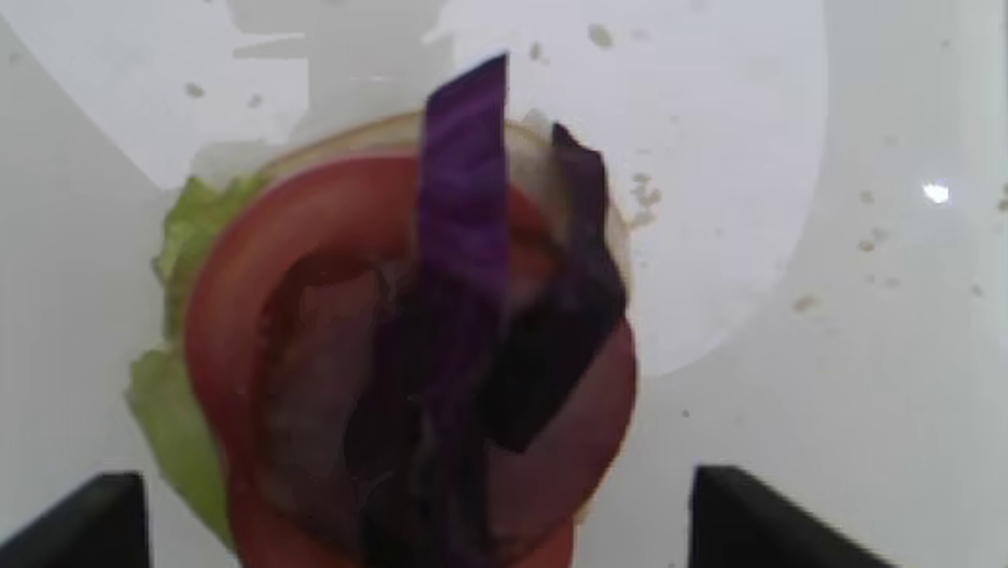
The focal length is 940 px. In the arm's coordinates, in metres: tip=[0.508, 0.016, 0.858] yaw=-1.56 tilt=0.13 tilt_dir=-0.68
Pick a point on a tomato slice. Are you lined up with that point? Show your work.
Tomato slice: at (304, 286)
Where the gripper would land: (413, 494)
Error right in the picture: about -0.015 m
Error up in the picture: about 0.025 m
Picture right, in the arm's axes = (cos(yaw), sin(yaw)) = (cos(-1.56), sin(-1.56)) = (0.011, -1.000)
Picture up, in the arm's axes = (-sin(yaw), cos(yaw)) = (1.000, 0.011)
Move = error right * picture right + error up * picture up = -0.015 * (0.011, -1.000) + 0.025 * (1.000, 0.011) = (0.025, 0.015) m
New position = tip + move = (0.508, 0.016) + (0.025, 0.015) = (0.533, 0.031) m
Length of the move = sqrt(0.025^2 + 0.015^2) = 0.029 m
Lined up (within 0.02 m)? 0.029 >= 0.02, so no
